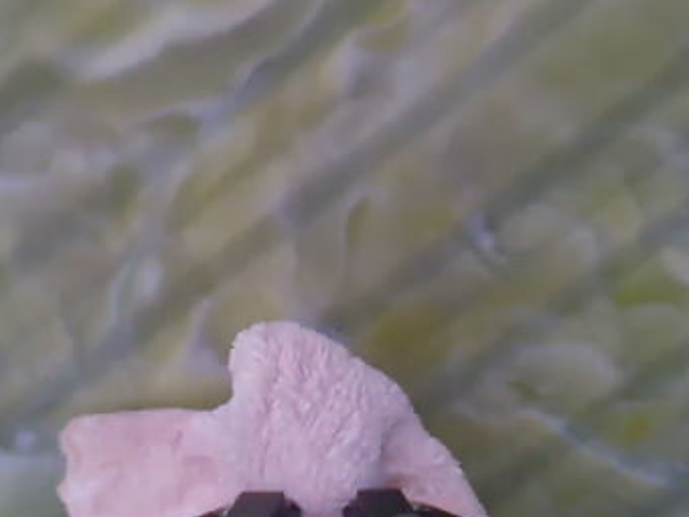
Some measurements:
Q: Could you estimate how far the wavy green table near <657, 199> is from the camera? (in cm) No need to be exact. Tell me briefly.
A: Estimated at 30 centimeters.
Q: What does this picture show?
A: It shows a soft pink cloth-like item by the dark tips of a gripper, in front of a blurred, green-grey patterned surface.
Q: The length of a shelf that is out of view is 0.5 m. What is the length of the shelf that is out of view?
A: 0.5 m
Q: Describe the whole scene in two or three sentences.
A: A fluffy pink piece of fabric sits at the bottom of the view, with the dark tips of a gripper at the lower edge. Behind it is a blurry greenish and greyish surface with a mottled, streaky pattern that fills the rest of the view.
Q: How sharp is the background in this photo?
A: Blurry and out of focus
